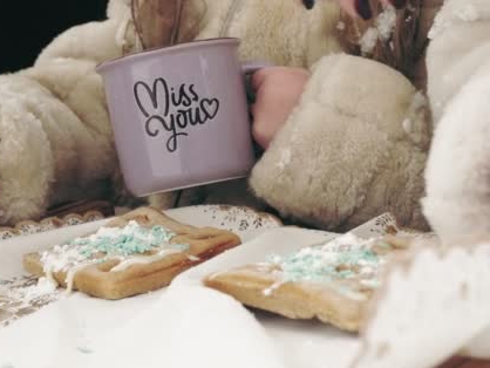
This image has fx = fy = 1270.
What's the range from the camera to the pink enamel mug @ column 181, row 115? Tell me briefly. Answer: Depth: 69.6 centimetres.
I'd like the distance from the camera to the point at column 416, row 179. Tell me briefly. Answer: Estimated at 70.5 centimetres.
The point at column 90, row 131 is how far from the camera? Tell me briefly. Answer: The depth is 85.0 centimetres.
How far back from the lens is the point at column 84, row 46? Tell me briefly. Answer: Somewhere near 89.8 centimetres.
What distance is the point at column 385, row 32 from the camera at? Tell me briefly. Answer: Its depth is about 73.4 centimetres.
